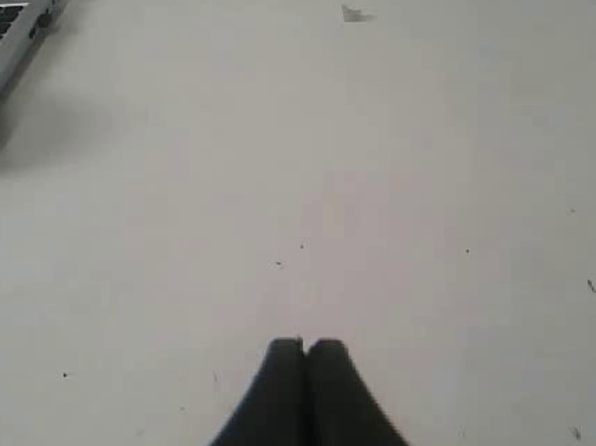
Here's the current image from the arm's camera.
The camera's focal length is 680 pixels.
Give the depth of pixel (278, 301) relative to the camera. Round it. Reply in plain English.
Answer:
The depth is 30 cm.
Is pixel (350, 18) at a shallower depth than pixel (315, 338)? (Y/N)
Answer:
N
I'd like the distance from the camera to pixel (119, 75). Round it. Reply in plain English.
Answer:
Estimated at 47 cm.
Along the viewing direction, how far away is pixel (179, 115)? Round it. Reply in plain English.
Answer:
Around 43 cm.
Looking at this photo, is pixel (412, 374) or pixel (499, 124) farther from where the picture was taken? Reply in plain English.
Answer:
I'd go with pixel (499, 124).
